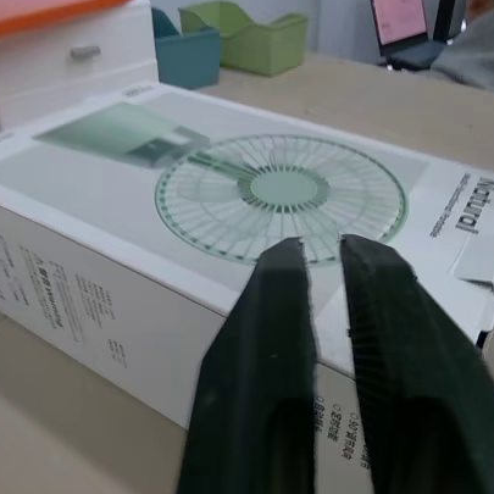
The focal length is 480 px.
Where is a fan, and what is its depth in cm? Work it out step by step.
Pixel: (242, 194)
Edge pixels: (156, 200), (405, 200)
Size in pixels = 405 - 156 = 249 px
Physical size: about 10.8 cm
Depth = focal length * physical size / size in pixels = 480 * 10.8 / 249 = 20.8 cm
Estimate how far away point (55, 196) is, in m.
0.200
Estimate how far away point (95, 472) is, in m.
0.185
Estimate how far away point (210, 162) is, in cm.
23.2
